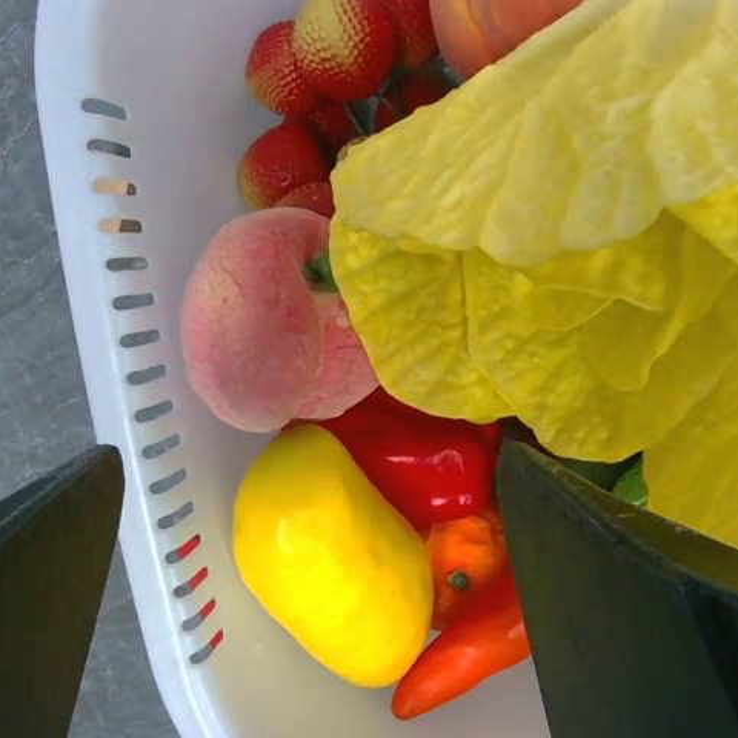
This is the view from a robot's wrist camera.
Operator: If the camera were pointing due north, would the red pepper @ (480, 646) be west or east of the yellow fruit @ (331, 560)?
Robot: east
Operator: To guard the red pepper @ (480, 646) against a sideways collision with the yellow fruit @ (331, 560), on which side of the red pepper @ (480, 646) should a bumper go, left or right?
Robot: left
